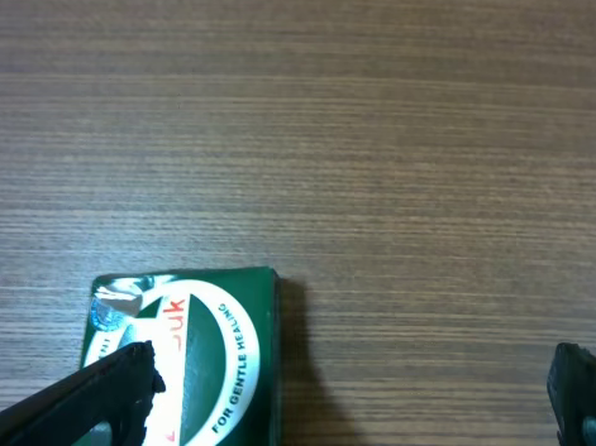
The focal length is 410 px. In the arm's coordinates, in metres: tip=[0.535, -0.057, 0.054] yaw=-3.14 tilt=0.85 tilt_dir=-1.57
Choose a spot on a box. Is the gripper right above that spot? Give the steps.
Box: at (204, 312)
Spot straight below the gripper: (351, 374)
Error right in the picture ≈ -0.050 m
Error up in the picture ≈ 0.017 m
Picture right, in the arm's axes = (cos(yaw), sin(yaw)) = (cos(-3.14), sin(-3.14)) = (-1.000, -0.002)
Picture up, in the arm's axes = (-sin(yaw), cos(yaw)) = (0.002, -1.000)
Move = error right · picture right + error up · picture up = -0.050 · (-1.000, -0.002) + 0.017 · (0.002, -1.000) = (0.050, -0.017) m
Target = tip + move = (0.535, -0.057) + (0.050, -0.017) = (0.585, -0.074) m
Distance to move = √(0.050² + (-0.017)²) = 0.053 m
Lined up (within 0.02 m)? 0.053 ≥ 0.02, so no
